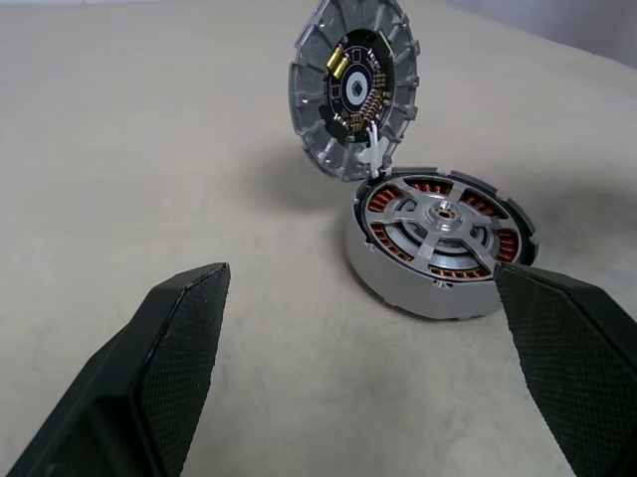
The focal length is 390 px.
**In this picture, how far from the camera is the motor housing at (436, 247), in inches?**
I'd estimate 5.4 in.

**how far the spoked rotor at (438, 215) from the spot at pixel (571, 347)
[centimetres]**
Roughly 8.1 cm in a straight line.

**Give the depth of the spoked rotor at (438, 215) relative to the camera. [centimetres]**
Somewhere near 14.5 cm.

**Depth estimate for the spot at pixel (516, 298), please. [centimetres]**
Close to 9.1 cm.

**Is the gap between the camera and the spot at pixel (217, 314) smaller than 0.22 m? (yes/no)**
yes

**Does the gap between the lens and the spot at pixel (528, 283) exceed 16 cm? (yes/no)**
no

